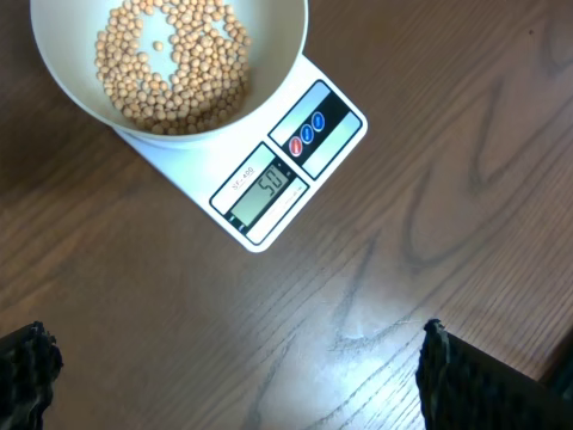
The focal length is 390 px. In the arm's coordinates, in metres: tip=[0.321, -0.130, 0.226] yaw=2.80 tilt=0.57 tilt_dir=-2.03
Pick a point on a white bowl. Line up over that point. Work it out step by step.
White bowl: pixel (67, 19)
Spot straight below the gripper: (217, 286)
Gap right in the image: about -0.103 m
Gap up in the image: about 0.177 m
Image right, in the arm's axes = (cos(yaw), sin(yaw)) = (cos(2.80), sin(2.80)) = (-0.942, 0.335)
Image up, in the arm's axes = (-sin(yaw), cos(yaw)) = (-0.335, -0.942)
Move = gap right * image right + gap up * image up = -0.103 * (-0.942, 0.335) + 0.177 * (-0.335, -0.942) = (0.038, -0.201) m
Target = tip + move = (0.321, -0.130) + (0.038, -0.201) = (0.359, -0.331) m
Distance to move = sqrt(0.038^2 + (-0.201)^2) = 0.205 m
Lined up before moving (within 0.02 m)? 0.205 >= 0.02, so no
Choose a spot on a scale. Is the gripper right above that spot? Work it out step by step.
Scale: pixel (251, 177)
Spot straight below the gripper: (217, 286)
Gap right in the image: about 0.025 m
Gap up in the image: about 0.088 m
Image right, in the arm's axes = (cos(yaw), sin(yaw)) = (cos(2.80), sin(2.80)) = (-0.942, 0.335)
Image up, in the arm's axes = (-sin(yaw), cos(yaw)) = (-0.335, -0.942)
Move = gap right * image right + gap up * image up = 0.025 * (-0.942, 0.335) + 0.088 * (-0.335, -0.942) = (-0.053, -0.075) m
Target = tip + move = (0.321, -0.130) + (-0.053, -0.075) = (0.268, -0.205) m
Distance to move = sqrt((-0.053)^2 + (-0.075)^2) = 0.092 m
Lined up (within 0.02 m)? 0.092 >= 0.02, so no
